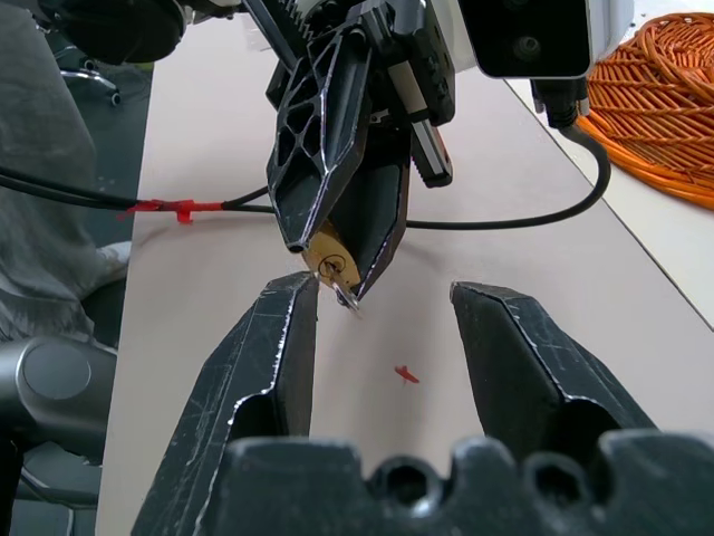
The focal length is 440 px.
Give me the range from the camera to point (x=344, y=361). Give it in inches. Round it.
Around 10 inches.
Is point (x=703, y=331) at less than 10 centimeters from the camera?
Nope.
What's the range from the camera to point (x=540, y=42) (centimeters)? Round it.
Around 13 centimeters.
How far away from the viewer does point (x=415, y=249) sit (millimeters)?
Around 321 millimeters.
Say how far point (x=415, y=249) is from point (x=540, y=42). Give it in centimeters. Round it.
Around 20 centimeters.
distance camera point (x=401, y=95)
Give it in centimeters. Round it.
Around 14 centimeters.
